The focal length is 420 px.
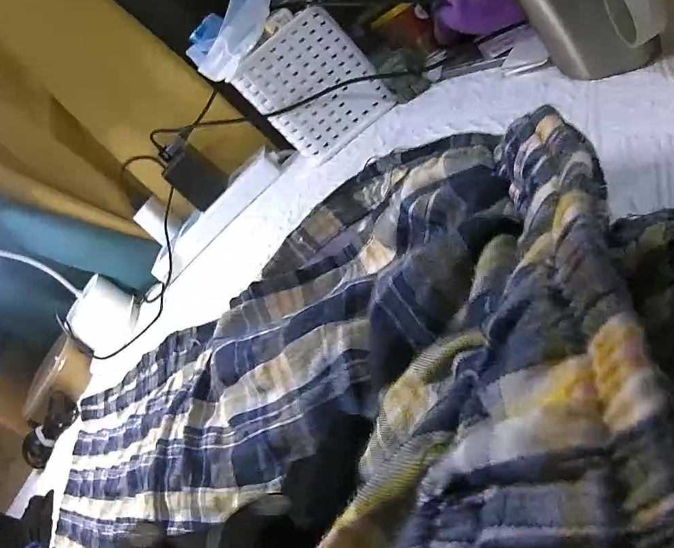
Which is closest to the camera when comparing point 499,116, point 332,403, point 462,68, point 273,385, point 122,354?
point 332,403

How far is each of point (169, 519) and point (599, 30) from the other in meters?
0.327

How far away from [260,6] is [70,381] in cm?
49.5

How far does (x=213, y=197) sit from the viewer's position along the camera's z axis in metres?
0.446

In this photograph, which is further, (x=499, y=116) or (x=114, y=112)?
(x=114, y=112)

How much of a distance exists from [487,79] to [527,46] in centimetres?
3.9

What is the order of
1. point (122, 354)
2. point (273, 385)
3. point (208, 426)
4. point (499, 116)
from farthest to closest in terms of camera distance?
point (122, 354)
point (499, 116)
point (208, 426)
point (273, 385)

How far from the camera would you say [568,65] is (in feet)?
0.622

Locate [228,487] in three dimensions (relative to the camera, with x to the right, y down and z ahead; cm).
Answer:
(-4.6, 8.3, 15.1)

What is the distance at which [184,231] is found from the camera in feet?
1.525

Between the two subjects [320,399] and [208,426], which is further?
[208,426]

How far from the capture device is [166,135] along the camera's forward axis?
425 mm

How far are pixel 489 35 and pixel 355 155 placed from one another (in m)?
0.143

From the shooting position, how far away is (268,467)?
0.136 metres

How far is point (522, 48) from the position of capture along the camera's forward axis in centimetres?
24.0

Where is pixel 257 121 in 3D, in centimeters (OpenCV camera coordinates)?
(-9.1, -16.9, 44.4)

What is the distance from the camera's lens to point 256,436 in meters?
0.145

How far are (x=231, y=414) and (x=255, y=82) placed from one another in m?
0.257

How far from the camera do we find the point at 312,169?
0.371 meters

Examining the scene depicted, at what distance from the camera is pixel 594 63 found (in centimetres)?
17.6

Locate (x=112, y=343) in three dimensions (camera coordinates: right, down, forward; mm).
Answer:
(-285, 78, 473)

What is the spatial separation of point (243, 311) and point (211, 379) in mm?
41
